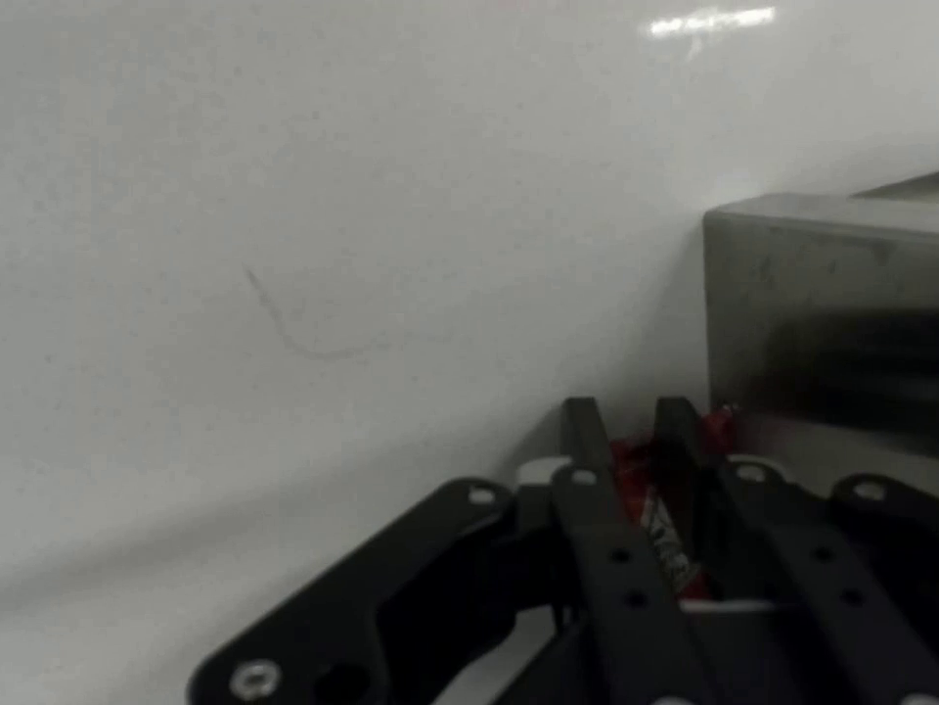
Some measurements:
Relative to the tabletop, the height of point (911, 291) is 5.4 cm.
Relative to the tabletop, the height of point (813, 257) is 3.2 cm.
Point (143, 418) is 0.0 cm above the tabletop.
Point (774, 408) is 2.3 cm above the tabletop.
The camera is 13.3 cm above the tabletop.
